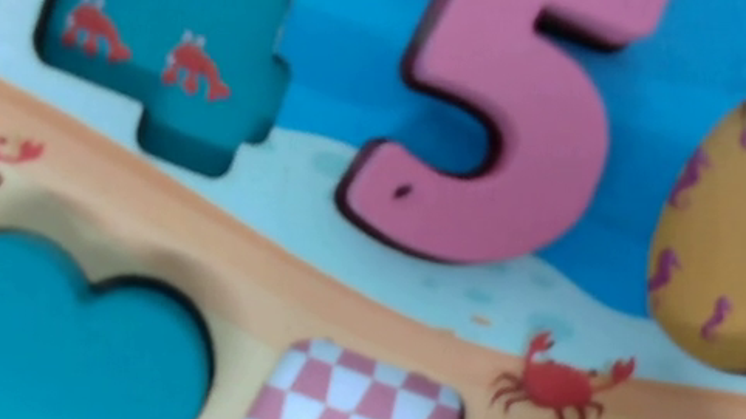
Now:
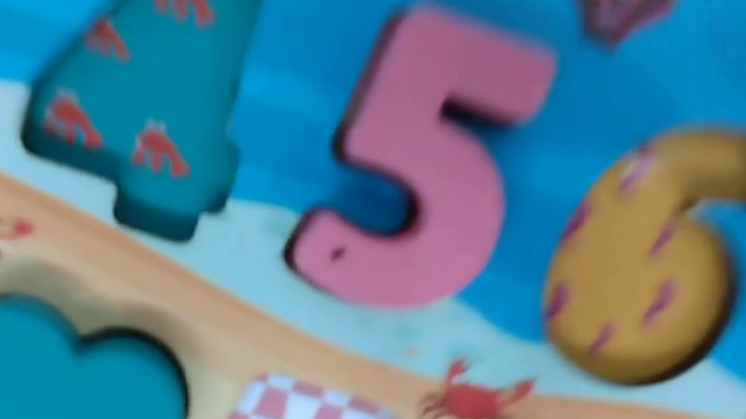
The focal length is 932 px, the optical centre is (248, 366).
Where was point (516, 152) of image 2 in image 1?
[623, 83]
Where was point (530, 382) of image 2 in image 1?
[628, 365]
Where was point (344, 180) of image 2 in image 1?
[413, 107]
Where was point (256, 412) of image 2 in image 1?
[293, 387]
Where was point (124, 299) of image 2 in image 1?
[145, 242]
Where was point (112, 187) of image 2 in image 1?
[137, 109]
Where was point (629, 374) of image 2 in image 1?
[745, 362]
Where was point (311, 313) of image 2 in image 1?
[366, 269]
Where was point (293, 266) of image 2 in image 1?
[346, 211]
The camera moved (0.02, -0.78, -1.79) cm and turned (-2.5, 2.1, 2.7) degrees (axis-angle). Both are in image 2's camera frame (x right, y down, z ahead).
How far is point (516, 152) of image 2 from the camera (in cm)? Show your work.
Same point in image 1: (623, 83)
Lens distortion: small
Without the rotation = (623, 83) rotated by (2.5, -2.1, -2.7) degrees = (574, 26)
Disparity in y = 26 - 152 = -126 px
Pixels from centre = 26 - 366 = -340 px
Depth = (focal length * move down - pixels from centre * move ahead) / disparity = (932 * (-0.78) - (-340) * (-1.79)) / (-126) = (-726.96 - 608.6) / (-126) = -1335.56 / (-126) = 10.6 cm
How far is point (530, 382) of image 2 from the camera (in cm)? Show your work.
Same point in image 1: (628, 365)
Lens distortion: small
Without the rotation = (628, 365) rotated by (2.5, -2.1, -2.7) degrees = (588, 308)
Disparity in y = 308 - 382 = -74 px
Pixels from centre = 308 - 366 = -58 px
Depth = (focal length * move down - pixels from centre * move ahead) / disparity = (932 * (-0.78) - (-58) * (-1.79)) / (-74) = (-726.96 - 103.82) / (-74) = -830.78 / (-74) = 11.2 cm
